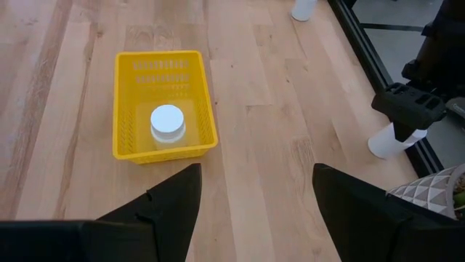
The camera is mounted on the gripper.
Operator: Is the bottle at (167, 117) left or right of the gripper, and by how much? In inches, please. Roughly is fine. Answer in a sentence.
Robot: Seen from the wrist camera, the bottle at (167, 117) is offset from the fingertips by 3 in left.
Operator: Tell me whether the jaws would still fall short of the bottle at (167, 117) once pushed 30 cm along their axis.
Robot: No
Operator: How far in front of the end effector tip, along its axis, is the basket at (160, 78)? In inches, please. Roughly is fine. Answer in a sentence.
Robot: Counting only the direction the gripper points, the basket at (160, 78) is ahead of the jaw tips by 10 in.
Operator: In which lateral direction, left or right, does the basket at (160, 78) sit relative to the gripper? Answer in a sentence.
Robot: The basket at (160, 78) lies to the gripper's left.
